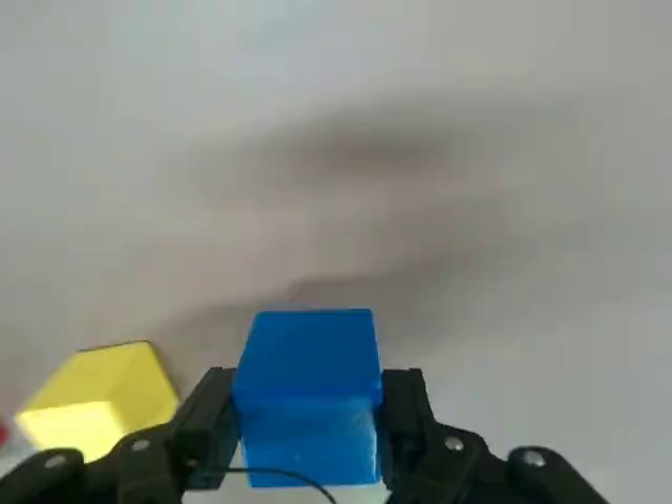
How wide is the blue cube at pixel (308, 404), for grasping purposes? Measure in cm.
4.4
